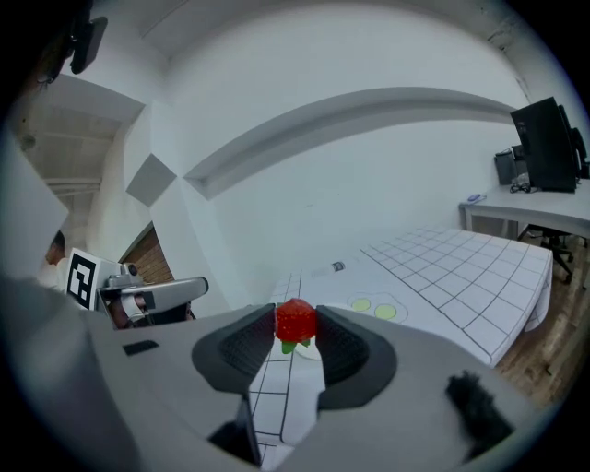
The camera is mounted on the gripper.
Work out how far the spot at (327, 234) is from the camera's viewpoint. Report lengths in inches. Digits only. 28.7
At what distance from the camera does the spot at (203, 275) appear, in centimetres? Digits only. 68.3
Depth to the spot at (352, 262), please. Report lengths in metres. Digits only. 0.534
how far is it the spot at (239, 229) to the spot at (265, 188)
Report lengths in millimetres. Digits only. 282
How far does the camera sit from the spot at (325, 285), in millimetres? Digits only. 450
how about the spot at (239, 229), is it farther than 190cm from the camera no
